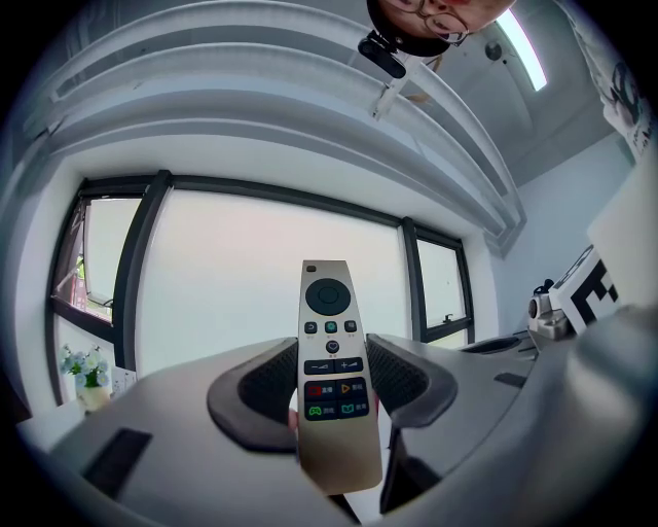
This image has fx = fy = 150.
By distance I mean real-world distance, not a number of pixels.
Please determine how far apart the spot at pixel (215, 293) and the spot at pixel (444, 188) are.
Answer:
~1714 mm
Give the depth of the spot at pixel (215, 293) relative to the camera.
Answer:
~616 mm
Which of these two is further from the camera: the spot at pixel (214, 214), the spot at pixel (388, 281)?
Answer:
the spot at pixel (388, 281)
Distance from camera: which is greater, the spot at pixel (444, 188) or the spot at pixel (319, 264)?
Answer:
the spot at pixel (444, 188)
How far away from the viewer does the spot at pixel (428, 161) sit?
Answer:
~828 mm
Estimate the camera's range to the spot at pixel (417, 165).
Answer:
~888 mm
